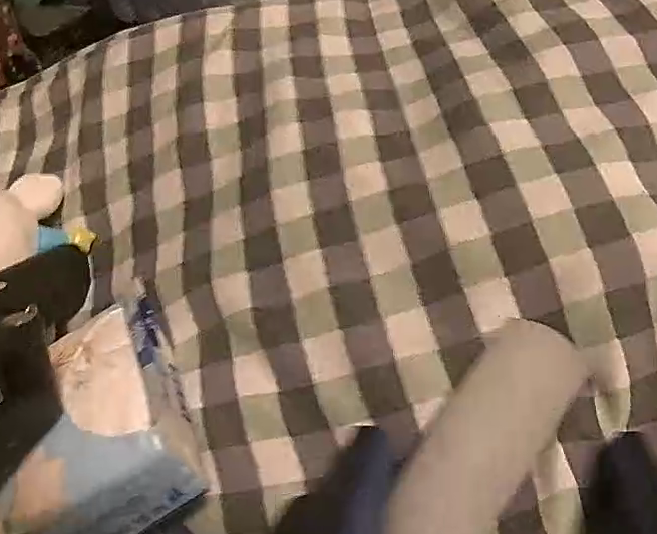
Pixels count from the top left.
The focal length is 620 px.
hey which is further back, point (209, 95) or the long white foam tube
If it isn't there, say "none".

point (209, 95)

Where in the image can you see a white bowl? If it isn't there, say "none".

none

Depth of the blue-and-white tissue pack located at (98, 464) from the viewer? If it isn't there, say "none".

110 millimeters

